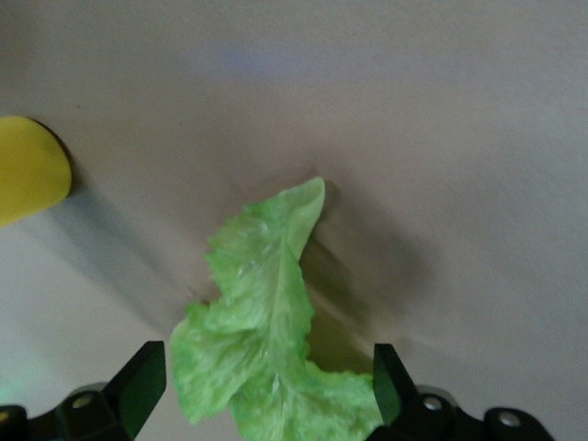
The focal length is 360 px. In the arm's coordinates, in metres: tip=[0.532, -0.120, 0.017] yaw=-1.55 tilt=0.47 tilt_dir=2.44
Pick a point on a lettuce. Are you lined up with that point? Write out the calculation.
Lettuce: at (267, 304)
Spot straight below the gripper: (272, 351)
Gap right in the picture ~ -0.004 m
Gap up in the picture ~ 0.023 m
Picture right, in the arm's axes = (cos(yaw), sin(yaw)) = (cos(-1.55), sin(-1.55)) = (0.021, -1.000)
Picture up, in the arm's axes = (-sin(yaw), cos(yaw)) = (1.000, 0.021)
Move = gap right * picture right + gap up * picture up = -0.004 * (0.021, -1.000) + 0.023 * (1.000, 0.021) = (0.023, 0.004) m
Target = tip + move = (0.532, -0.120) + (0.023, 0.004) = (0.555, -0.116) m
Length of the move = sqrt(0.023**2 + 0.004**2) = 0.023 m
Lined up (within 0.02 m)? 0.023 >= 0.02, so no
